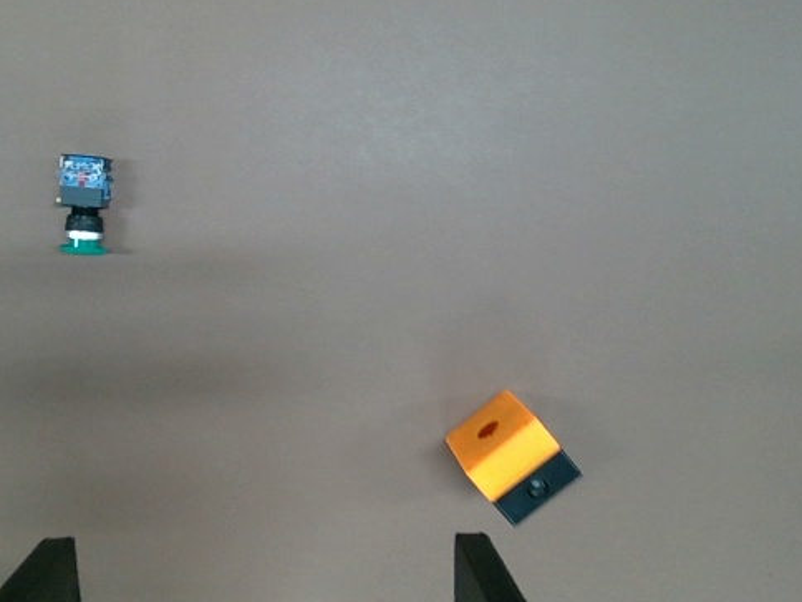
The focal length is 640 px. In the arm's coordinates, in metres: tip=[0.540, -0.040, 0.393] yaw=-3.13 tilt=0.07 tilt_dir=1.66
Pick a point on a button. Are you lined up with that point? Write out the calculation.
Button: at (83, 209)
Going straight down, the gripper lands at: (289, 297)
Error right in the image ~ -0.162 m
Error up in the image ~ 0.078 m
Image right, in the arm's axes = (cos(yaw), sin(yaw)) = (cos(-3.13), sin(-3.13)) = (-1.000, -0.012)
Image up, in the arm's axes = (-sin(yaw), cos(yaw)) = (0.012, -1.000)
Move = error right * image right + error up * image up = -0.162 * (-1.000, -0.012) + 0.078 * (0.012, -1.000) = (0.163, -0.076) m
Target = tip + move = (0.540, -0.040) + (0.163, -0.076) = (0.703, -0.116) m
Distance to move = sqrt(0.163**2 + (-0.076)**2) = 0.180 m
Lined up (within 0.02 m)? 0.180 >= 0.02, so no
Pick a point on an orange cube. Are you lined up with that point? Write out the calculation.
Orange cube: at (511, 458)
Going straight down, the gripper lands at: (289, 297)
Error right in the image ~ 0.175 m
Error up in the image ~ -0.121 m
Image right, in the arm's axes = (cos(yaw), sin(yaw)) = (cos(-3.13), sin(-3.13)) = (-1.000, -0.012)
Image up, in the arm's axes = (-sin(yaw), cos(yaw)) = (0.012, -1.000)
Move = error right * image right + error up * image up = 0.175 * (-1.000, -0.012) + (-0.121) * (0.012, -1.000) = (-0.176, 0.119) m
Target = tip + move = (0.540, -0.040) + (-0.176, 0.119) = (0.364, 0.079) m
Distance to move = sqrt((-0.176)**2 + 0.119**2) = 0.212 m
Lined up (within 0.02 m)? 0.212 >= 0.02, so no
